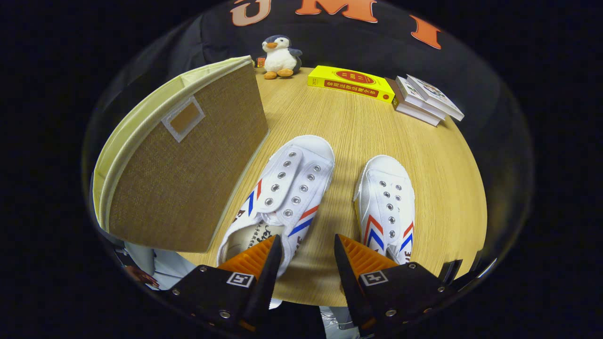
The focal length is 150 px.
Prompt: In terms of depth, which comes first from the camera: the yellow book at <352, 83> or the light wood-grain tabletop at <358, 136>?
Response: It looks like the light wood-grain tabletop is nearer.

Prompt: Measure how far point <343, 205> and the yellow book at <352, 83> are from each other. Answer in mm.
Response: I get 395 mm.

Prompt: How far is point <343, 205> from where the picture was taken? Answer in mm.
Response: Somewhere near 212 mm.

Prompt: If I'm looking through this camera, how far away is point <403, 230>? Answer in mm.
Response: It's 138 mm away.

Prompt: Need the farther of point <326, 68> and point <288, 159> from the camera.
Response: Point <326, 68> is more distant.

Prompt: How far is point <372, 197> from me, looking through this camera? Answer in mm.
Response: It's roughly 162 mm from the lens.

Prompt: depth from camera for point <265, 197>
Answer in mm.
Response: 155 mm.

